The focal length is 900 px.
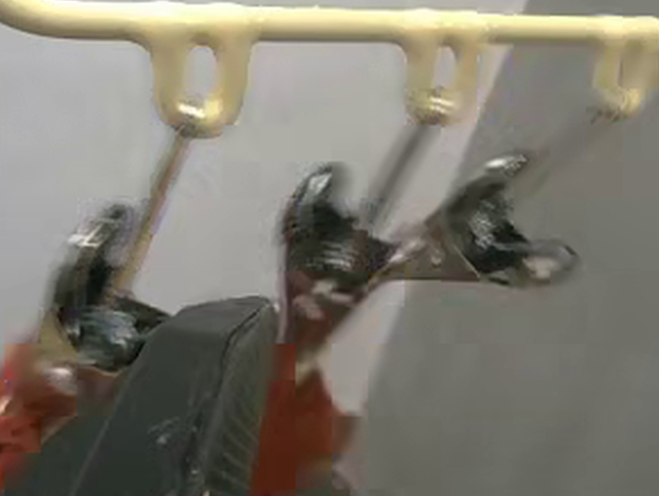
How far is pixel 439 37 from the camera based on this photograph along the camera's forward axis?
0.17 meters

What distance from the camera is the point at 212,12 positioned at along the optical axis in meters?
0.13

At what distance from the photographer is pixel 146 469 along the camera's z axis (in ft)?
0.23

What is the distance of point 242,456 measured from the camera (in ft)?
0.29

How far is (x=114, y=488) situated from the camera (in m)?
0.07

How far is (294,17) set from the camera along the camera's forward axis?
12.8 centimetres

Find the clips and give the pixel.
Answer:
(435, 233)
